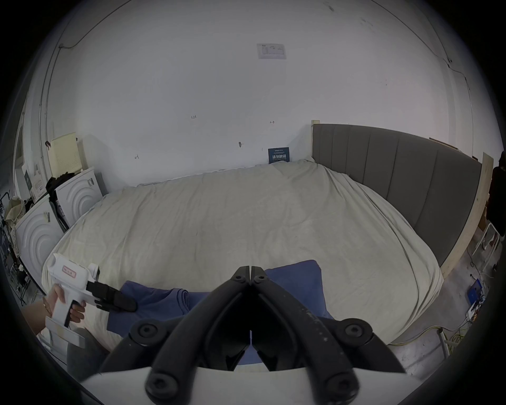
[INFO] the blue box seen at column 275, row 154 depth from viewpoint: 118 centimetres
